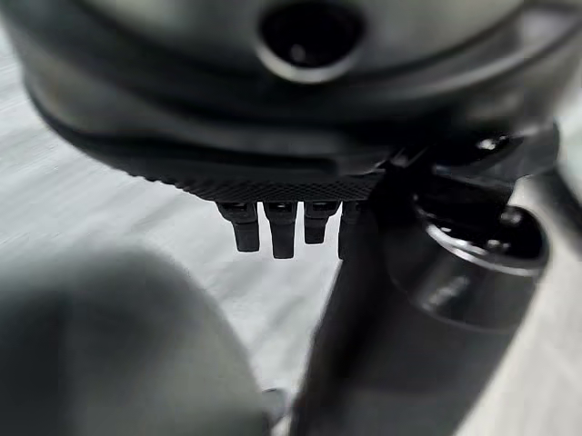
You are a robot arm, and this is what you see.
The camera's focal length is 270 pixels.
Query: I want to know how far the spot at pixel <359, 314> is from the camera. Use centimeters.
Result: 6.5 cm
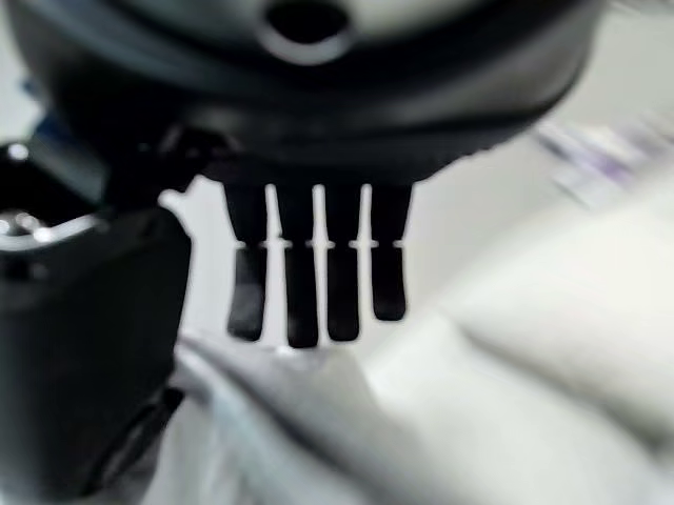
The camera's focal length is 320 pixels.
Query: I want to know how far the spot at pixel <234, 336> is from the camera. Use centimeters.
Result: 10.6 cm
